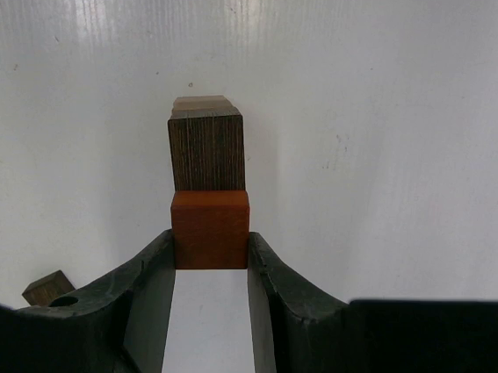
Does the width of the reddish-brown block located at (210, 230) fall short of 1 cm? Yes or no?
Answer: No.
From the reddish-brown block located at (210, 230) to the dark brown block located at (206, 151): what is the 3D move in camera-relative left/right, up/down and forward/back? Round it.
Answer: 0 cm to the left, 3 cm up and 0 cm forward.
